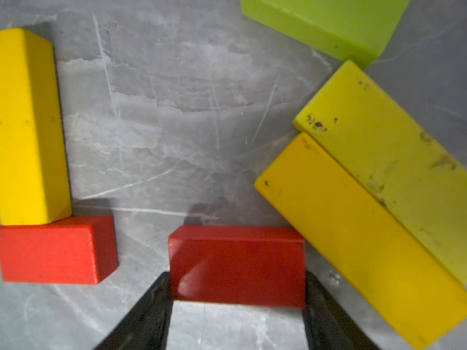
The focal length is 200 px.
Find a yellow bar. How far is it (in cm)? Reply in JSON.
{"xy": [406, 169], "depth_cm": 7.5}
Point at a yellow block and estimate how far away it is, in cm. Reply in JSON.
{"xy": [15, 55], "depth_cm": 9.4}
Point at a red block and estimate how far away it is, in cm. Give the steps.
Location: (231, 265)
Edge pixels: (169, 264), (305, 268)
Apparent size = √((305 - 169)² + (268 - 264)²) = 136 px
Actual size ≈ 5.6 cm
Depth = focal length · actual size / apparent size = 200 · 5.6 / 136 = 8.2 cm
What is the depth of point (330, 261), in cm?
8.2
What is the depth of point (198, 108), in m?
0.098
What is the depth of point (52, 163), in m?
0.102
